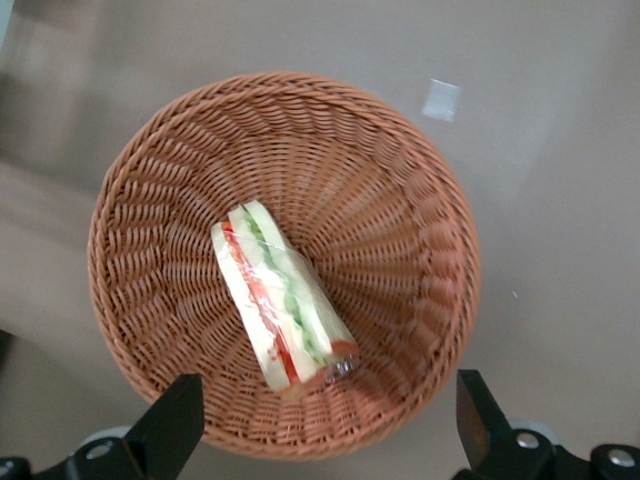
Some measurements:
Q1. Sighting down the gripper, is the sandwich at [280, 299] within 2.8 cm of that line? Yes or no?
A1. No.

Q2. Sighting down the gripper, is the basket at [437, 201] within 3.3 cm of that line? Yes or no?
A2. No.

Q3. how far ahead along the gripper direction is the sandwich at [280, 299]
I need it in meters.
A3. About 0.118 m.

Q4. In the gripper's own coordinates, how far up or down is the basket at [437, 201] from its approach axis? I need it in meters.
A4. 0.039 m up.

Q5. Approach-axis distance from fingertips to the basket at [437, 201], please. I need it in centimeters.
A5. About 16.5 cm.

